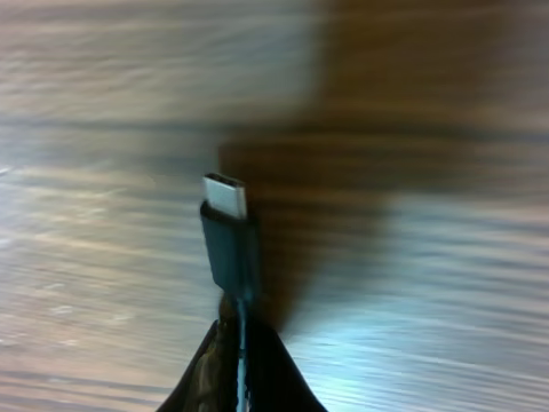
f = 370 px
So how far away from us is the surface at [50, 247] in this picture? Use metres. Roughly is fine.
0.09 m
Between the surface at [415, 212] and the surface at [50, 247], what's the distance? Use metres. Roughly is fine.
0.09 m
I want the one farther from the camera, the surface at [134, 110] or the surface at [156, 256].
the surface at [156, 256]
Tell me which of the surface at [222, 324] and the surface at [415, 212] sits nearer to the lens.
the surface at [415, 212]
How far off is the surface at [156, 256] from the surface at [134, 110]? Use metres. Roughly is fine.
0.04 m
